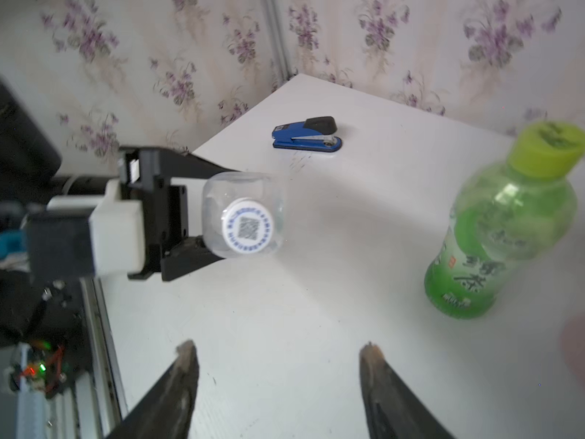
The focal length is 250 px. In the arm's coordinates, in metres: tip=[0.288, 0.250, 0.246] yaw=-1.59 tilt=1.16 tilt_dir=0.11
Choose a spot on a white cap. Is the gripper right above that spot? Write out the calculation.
White cap: pixel (248, 221)
Where the gripper would land: (336, 407)
Offset right in the picture ≈ -0.019 m
Offset up in the picture ≈ 0.071 m
Picture right, in the arm's axes = (cos(yaw), sin(yaw)) = (cos(-1.59), sin(-1.59)) = (-0.019, -1.000)
Picture up, in the arm's axes = (-sin(yaw), cos(yaw)) = (1.000, -0.019)
Move = offset right × picture right + offset up × picture up = -0.019 × (-0.019, -1.000) + 0.071 × (1.000, -0.019) = (0.071, 0.018) m
Goal = tip + move = (0.288, 0.250) + (0.071, 0.018) = (0.359, 0.268) m
Length of the move = √(0.071² + 0.018²) = 0.073 m
Lined up (within 0.02 m)? 0.073 ≥ 0.02, so no
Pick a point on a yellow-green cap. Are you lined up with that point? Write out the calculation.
Yellow-green cap: pixel (551, 145)
Where the gripper would land: (336, 407)
Offset right in the picture ≈ 0.157 m
Offset up in the picture ≈ 0.100 m
Picture right, in the arm's axes = (cos(yaw), sin(yaw)) = (cos(-1.59), sin(-1.59)) = (-0.019, -1.000)
Picture up, in the arm's axes = (-sin(yaw), cos(yaw)) = (1.000, -0.019)
Move = offset right × picture right + offset up × picture up = 0.157 × (-0.019, -1.000) + 0.100 × (1.000, -0.019) = (0.097, -0.159) m
Goal = tip + move = (0.288, 0.250) + (0.097, -0.159) = (0.385, 0.091) m
Length of the move = √(0.097² + (-0.159)²) = 0.186 m
Lined up (within 0.02 m)? 0.186 ≥ 0.02, so no
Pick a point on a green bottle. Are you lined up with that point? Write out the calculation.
Green bottle: pixel (514, 207)
Where the gripper would land: (336, 407)
Offset right in the picture ≈ 0.148 m
Offset up in the picture ≈ 0.090 m
Picture right, in the arm's axes = (cos(yaw), sin(yaw)) = (cos(-1.59), sin(-1.59)) = (-0.019, -1.000)
Picture up, in the arm's axes = (-sin(yaw), cos(yaw)) = (1.000, -0.019)
Move = offset right × picture right + offset up × picture up = 0.148 × (-0.019, -1.000) + 0.090 × (1.000, -0.019) = (0.087, -0.150) m
Goal = tip + move = (0.288, 0.250) + (0.087, -0.150) = (0.375, 0.100) m
Length of the move = √(0.087² + (-0.150)²) = 0.173 m
Lined up (within 0.02 m)? 0.173 ≥ 0.02, so no
